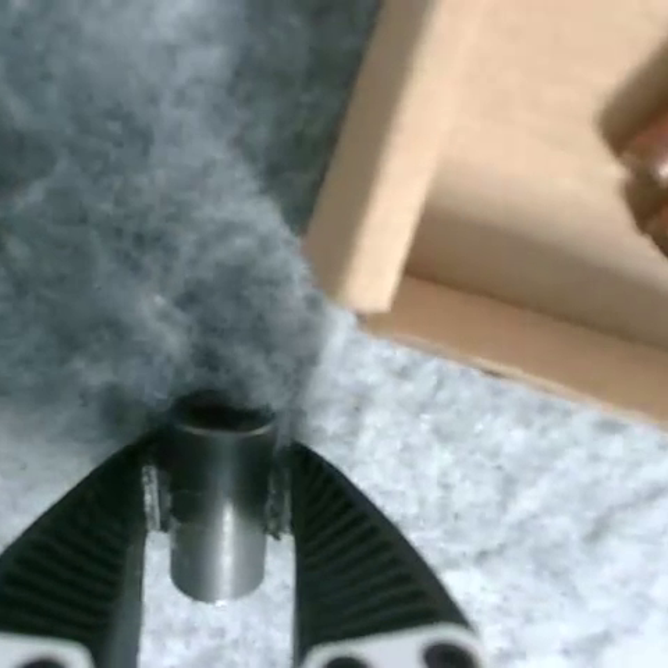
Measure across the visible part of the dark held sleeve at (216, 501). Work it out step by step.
Real span ≈ 3.4 cm
Opposite edges: (216, 400), (216, 601)
Span in pixels = 601 − 400 = 201 px
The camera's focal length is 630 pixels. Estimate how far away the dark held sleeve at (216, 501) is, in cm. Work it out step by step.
Depth = focal length × real span ÷ span in pixels = 630 × 3.4 ÷ 201 = 10.7 cm
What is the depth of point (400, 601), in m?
0.083
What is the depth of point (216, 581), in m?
0.107
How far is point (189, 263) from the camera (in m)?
0.105
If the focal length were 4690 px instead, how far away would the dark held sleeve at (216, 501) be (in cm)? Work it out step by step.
Depth = focal length × real span ÷ span in pixels = 4690 × 3.4 ÷ 201 = 79.3 cm
